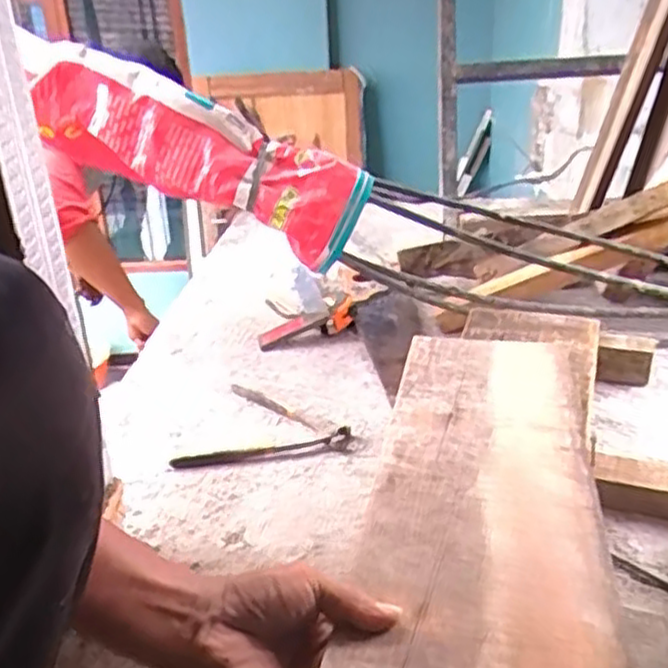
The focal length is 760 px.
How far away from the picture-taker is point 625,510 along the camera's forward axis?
79.9 cm

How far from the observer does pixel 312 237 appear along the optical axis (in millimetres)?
1121

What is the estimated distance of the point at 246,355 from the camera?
1.184 metres

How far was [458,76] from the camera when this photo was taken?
1.707m

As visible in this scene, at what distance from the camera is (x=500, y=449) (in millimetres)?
698

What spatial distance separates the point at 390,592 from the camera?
0.521 meters

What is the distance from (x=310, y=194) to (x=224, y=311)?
293 mm

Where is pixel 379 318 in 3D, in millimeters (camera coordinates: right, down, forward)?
(76, -26, 1277)

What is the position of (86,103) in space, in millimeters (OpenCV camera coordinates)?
(-376, -350, 1153)

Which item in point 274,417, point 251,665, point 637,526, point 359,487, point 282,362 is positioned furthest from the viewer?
point 282,362

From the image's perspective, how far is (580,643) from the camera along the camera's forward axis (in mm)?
470

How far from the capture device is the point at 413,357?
90.2 cm

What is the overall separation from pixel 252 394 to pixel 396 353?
0.730ft

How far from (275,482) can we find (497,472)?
31.6 centimetres

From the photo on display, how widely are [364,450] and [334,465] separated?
43 millimetres

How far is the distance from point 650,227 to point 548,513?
67.0 cm

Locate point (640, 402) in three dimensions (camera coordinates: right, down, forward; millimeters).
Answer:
(405, 91, 1009)

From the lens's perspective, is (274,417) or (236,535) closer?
(236,535)

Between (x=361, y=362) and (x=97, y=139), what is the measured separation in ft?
1.746

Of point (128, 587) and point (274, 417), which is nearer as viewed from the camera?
point (128, 587)

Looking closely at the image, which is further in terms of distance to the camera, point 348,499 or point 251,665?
point 348,499

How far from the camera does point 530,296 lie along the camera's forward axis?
1.162 metres

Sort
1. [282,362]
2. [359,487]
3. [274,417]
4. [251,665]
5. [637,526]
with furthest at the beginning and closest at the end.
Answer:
[282,362]
[274,417]
[359,487]
[637,526]
[251,665]
